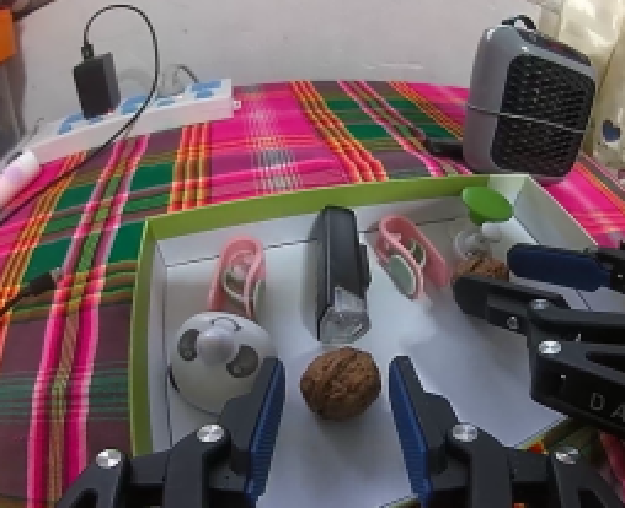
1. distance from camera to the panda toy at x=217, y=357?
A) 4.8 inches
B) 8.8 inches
A
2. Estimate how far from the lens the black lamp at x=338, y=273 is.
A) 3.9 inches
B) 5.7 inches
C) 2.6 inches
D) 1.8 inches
B
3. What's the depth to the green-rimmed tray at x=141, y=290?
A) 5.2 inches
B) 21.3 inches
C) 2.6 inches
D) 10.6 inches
A
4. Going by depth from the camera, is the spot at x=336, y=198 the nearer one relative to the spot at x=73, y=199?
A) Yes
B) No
A
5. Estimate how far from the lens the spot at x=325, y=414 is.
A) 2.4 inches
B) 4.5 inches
B
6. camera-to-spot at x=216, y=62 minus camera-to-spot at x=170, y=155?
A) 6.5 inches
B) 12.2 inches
A
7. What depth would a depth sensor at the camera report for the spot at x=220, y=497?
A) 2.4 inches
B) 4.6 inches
A
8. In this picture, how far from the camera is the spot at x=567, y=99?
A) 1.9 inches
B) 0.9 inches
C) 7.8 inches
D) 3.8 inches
C
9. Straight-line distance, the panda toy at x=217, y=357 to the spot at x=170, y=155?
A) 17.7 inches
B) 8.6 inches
B
